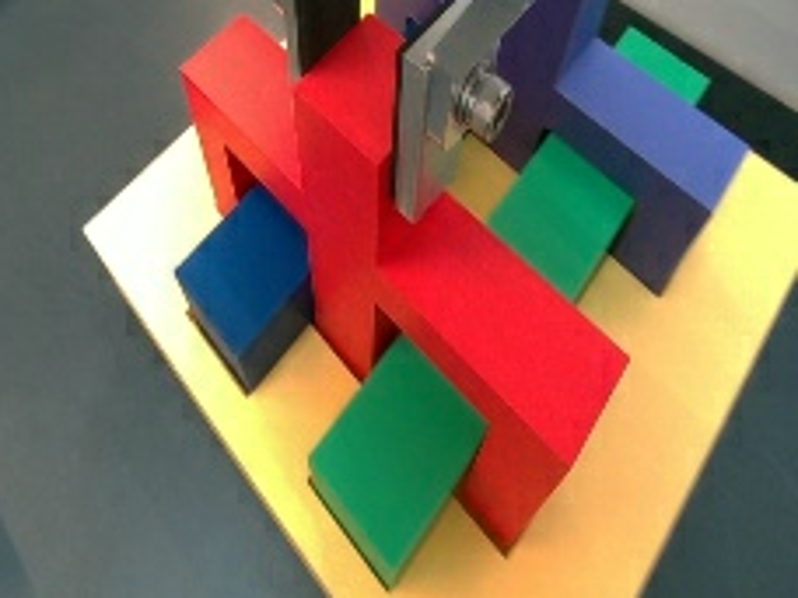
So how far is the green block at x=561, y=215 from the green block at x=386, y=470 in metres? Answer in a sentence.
A string stretched from the green block at x=561, y=215 to the green block at x=386, y=470 would measure 0.099 m.
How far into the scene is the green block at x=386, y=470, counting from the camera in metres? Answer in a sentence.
The camera is separated from the green block at x=386, y=470 by 0.166 m.
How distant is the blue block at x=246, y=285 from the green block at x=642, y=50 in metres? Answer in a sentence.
A straight line from the green block at x=642, y=50 to the blue block at x=246, y=285 would be 0.185 m long.
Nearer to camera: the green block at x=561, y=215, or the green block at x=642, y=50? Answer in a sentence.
Checking the green block at x=561, y=215 against the green block at x=642, y=50, the one with less depth is the green block at x=561, y=215.
